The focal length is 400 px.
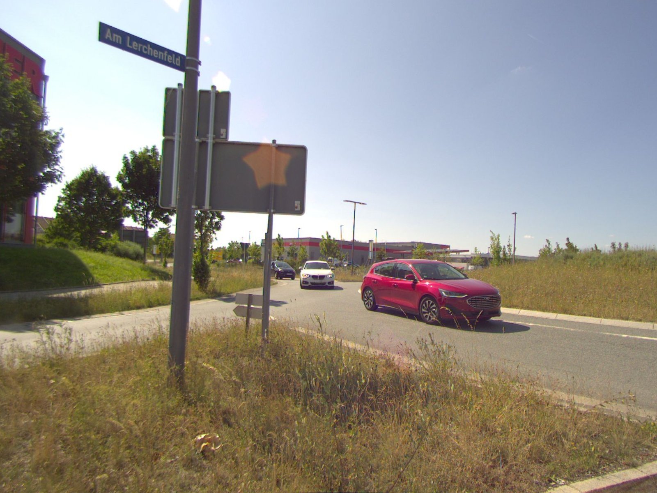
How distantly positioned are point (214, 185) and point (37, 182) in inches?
511

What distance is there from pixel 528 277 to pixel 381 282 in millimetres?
7706

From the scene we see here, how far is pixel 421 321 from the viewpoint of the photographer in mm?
8881

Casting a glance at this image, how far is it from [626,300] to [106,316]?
12852mm

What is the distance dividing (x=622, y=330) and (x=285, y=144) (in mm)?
7694

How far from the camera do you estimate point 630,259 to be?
15053mm

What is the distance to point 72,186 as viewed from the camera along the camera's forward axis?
42.5m

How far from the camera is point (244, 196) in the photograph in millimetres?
5363

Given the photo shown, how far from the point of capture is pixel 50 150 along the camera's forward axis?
49.0 feet

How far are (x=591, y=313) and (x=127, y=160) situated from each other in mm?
26820

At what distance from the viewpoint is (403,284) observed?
391 inches

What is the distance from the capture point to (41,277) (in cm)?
1561

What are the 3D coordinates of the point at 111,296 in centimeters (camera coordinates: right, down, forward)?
(-594, 132, 1134)

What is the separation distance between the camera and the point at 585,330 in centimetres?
802

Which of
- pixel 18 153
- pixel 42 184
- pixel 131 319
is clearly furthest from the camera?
pixel 42 184

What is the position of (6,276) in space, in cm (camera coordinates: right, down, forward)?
(-1121, 100, 1454)

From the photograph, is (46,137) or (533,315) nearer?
(533,315)

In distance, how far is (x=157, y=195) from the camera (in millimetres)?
5350

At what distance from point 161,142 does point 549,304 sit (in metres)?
10.6

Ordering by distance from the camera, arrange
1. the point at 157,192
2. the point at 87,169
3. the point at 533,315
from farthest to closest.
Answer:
the point at 87,169
the point at 533,315
the point at 157,192

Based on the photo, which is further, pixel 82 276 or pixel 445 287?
pixel 82 276

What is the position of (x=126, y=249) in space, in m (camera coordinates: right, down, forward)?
(-17.80, 0.27, 36.37)

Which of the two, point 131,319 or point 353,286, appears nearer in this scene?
point 131,319
